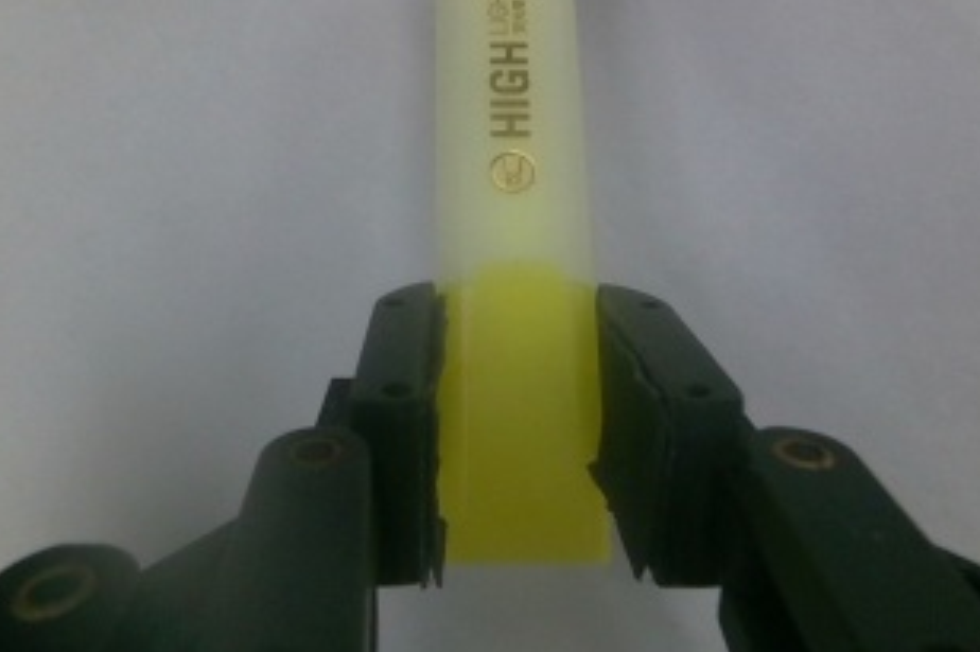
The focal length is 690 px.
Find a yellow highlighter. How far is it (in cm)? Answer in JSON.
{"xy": [517, 402], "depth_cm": 8.3}
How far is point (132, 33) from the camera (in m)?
0.16
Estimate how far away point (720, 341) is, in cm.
13.2
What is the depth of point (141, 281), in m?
0.15
